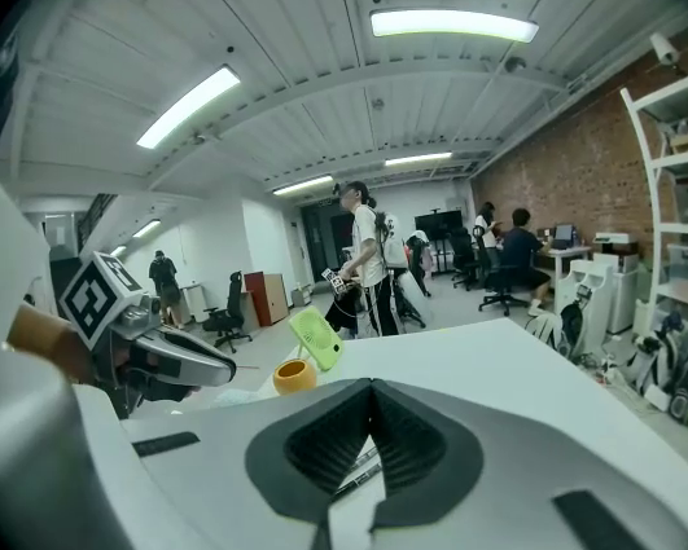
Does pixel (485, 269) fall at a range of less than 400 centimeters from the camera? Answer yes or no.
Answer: yes
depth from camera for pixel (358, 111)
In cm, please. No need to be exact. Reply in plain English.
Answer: Pixel (358, 111) lies at roughly 204 centimeters from the camera.
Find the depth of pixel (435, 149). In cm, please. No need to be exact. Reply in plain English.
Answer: In this image, the depth of pixel (435, 149) is roughly 282 centimeters.
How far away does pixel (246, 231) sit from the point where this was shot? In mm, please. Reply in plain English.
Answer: The z-distance from the camera to pixel (246, 231) is 3167 millimeters.
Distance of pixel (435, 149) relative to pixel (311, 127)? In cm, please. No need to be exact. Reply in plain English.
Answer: The distance separating pixel (311, 127) and pixel (435, 149) is roughly 206 centimeters.
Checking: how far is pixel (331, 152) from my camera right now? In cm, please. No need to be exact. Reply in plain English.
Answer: Pixel (331, 152) appears at a camera distance of 299 centimeters.
